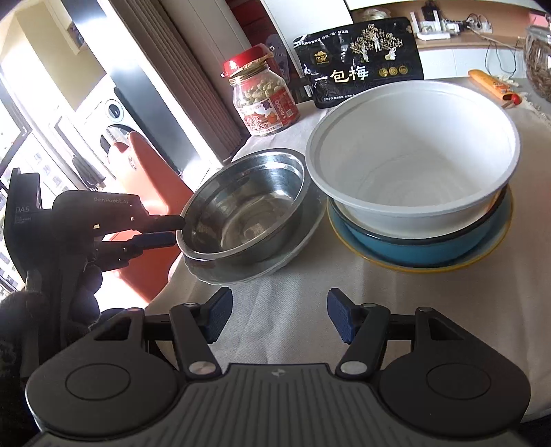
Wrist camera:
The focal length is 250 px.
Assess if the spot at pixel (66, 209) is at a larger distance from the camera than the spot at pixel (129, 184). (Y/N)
N.
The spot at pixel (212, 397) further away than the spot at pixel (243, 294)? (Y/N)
N.
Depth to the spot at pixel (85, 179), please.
About 2063 mm.
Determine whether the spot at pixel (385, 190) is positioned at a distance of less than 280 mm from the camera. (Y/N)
Y.
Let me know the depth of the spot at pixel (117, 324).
About 72 mm.
